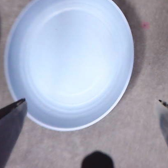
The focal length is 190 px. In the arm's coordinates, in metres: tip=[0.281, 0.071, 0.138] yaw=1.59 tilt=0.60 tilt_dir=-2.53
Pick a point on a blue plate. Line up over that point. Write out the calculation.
Blue plate: at (69, 56)
Going straight down, the gripper lands at: (127, 97)
Offset right in the image ≈ -0.088 m
Offset up in the image ≈ 0.059 m
Image right, in the arm's axes = (cos(yaw), sin(yaw)) = (cos(1.59), sin(1.59)) = (-0.019, 1.000)
Image up, in the arm's axes = (-sin(yaw), cos(yaw)) = (-1.000, -0.019)
Move = offset right × image right + offset up × image up = -0.088 × (-0.019, 1.000) + 0.059 × (-1.000, -0.019) = (-0.057, -0.089) m
New position = tip + move = (0.281, 0.071) + (-0.057, -0.089) = (0.224, -0.018) m
Length of the move = √((-0.057)² + (-0.089)²) = 0.106 m
Already lined up (within 0.02 m)? 0.106 ≥ 0.02, so no
